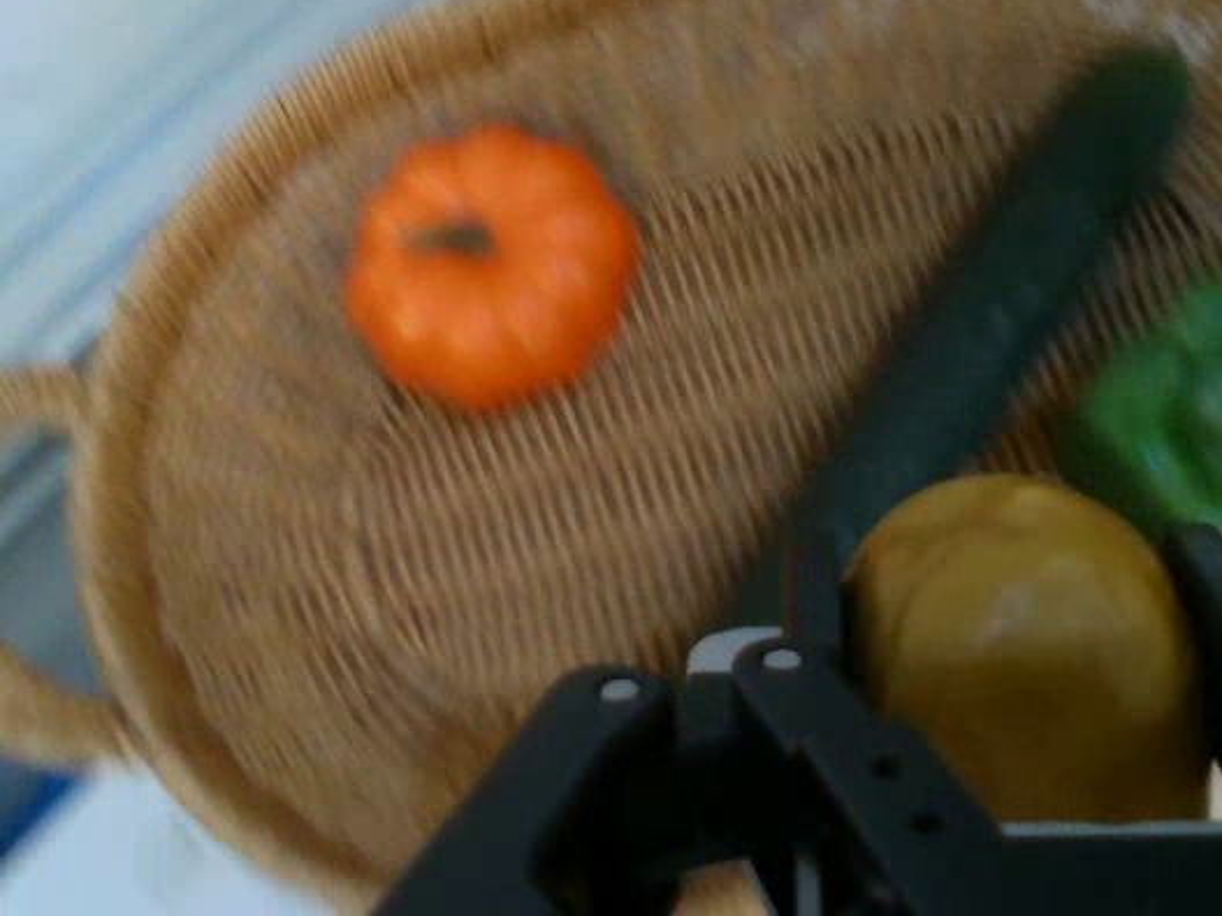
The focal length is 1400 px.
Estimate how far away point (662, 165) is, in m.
0.44
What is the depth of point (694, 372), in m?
0.41
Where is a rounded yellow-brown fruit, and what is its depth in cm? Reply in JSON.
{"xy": [1021, 641], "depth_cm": 15.3}
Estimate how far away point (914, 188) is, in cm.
42.5
